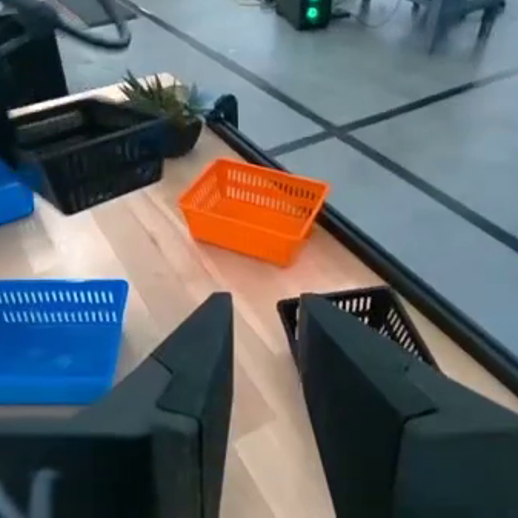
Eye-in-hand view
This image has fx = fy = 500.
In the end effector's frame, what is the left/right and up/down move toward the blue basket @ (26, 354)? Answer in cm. Left 19.4 cm, then down 22.2 cm.
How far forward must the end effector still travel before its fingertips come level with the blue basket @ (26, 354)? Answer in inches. 12.6 in.
